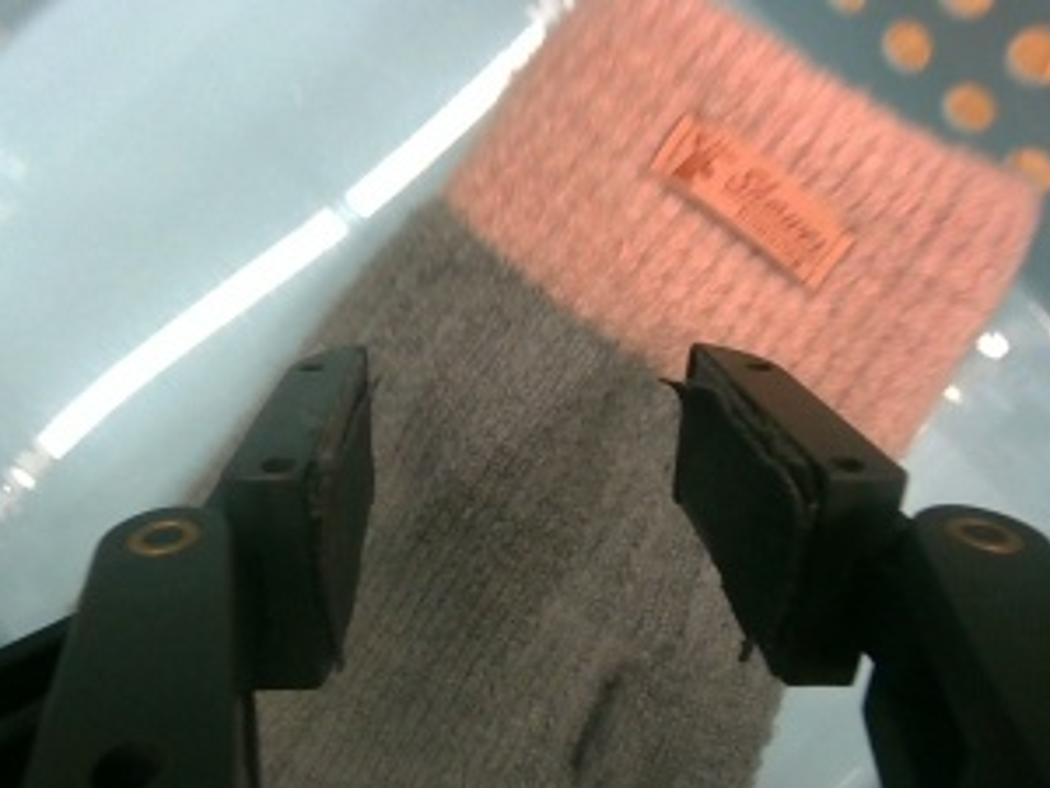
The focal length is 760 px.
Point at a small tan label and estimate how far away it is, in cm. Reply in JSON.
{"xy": [708, 166], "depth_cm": 15.0}
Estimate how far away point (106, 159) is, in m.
0.15
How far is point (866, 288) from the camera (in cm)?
14.8
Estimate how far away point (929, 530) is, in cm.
7.2
